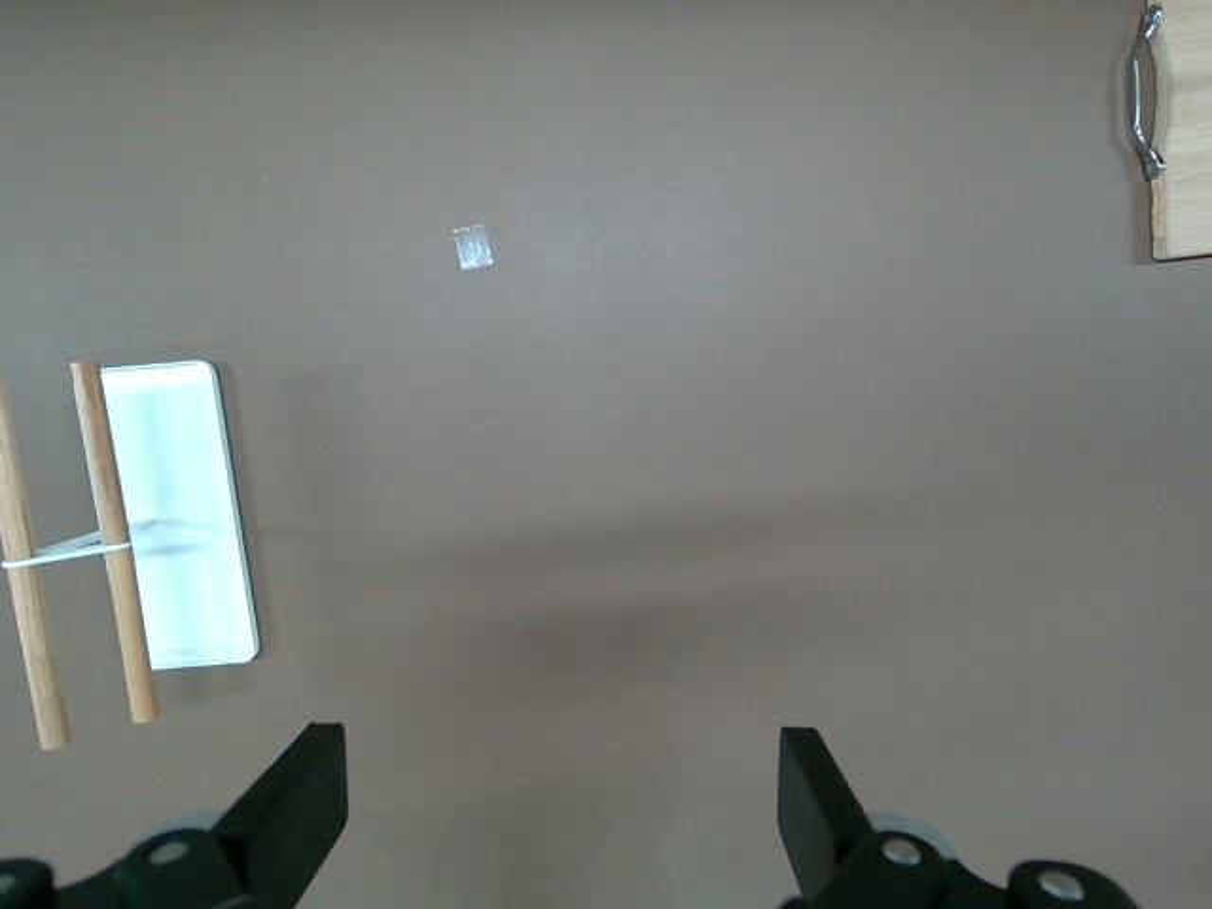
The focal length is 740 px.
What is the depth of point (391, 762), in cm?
60.4
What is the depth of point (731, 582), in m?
0.58
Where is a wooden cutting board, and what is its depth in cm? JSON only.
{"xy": [1184, 36], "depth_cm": 52.5}
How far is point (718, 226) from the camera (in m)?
0.55
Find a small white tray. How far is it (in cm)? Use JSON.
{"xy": [165, 406], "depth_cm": 56.2}
